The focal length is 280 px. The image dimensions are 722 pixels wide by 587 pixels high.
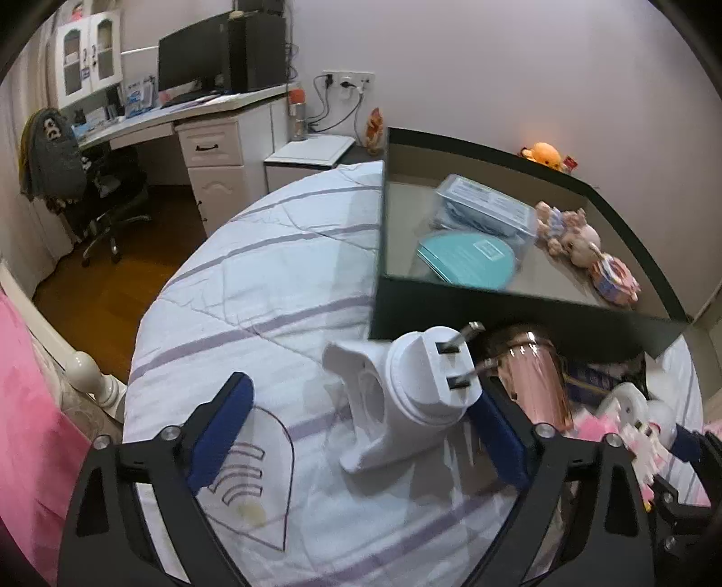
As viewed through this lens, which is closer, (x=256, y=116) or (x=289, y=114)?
(x=256, y=116)

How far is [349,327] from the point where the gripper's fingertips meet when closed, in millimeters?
27

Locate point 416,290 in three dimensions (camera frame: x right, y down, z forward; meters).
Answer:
(0.024, -0.003, 0.105)

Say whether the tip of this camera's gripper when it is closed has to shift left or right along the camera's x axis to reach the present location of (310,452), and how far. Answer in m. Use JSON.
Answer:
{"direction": "left", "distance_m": 0.019}

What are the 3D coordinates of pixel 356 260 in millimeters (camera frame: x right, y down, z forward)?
(1, -25, 187)

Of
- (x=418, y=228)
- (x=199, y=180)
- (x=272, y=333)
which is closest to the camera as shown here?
(x=272, y=333)

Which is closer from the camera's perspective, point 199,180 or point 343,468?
point 343,468

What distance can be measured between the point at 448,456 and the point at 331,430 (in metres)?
0.054

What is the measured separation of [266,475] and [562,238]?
0.285m

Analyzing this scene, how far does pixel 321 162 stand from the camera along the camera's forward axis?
0.987 meters

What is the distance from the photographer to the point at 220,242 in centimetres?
19.5

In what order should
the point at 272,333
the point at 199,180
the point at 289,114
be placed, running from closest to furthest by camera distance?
the point at 272,333
the point at 199,180
the point at 289,114

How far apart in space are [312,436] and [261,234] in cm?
15.0

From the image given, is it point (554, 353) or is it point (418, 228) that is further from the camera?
point (418, 228)

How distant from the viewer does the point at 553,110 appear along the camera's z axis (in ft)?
2.693

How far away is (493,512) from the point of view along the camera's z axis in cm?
8.5

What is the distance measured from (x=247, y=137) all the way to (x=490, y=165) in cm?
91.8

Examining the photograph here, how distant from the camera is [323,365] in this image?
0.437 feet

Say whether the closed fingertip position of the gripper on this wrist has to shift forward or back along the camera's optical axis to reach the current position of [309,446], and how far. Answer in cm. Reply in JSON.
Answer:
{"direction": "back", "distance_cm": 2.4}

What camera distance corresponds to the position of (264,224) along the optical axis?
0.209m

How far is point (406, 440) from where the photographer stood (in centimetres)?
8.5

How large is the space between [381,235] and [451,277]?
0.141 feet

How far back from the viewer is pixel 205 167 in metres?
0.896

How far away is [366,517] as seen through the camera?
0.284 ft

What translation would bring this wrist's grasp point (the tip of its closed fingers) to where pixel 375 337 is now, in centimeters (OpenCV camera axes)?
(1.0, -1.5, 0.3)

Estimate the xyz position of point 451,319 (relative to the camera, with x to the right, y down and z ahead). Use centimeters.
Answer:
(4.2, 0.9, 11.5)

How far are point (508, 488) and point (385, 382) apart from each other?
0.292 feet
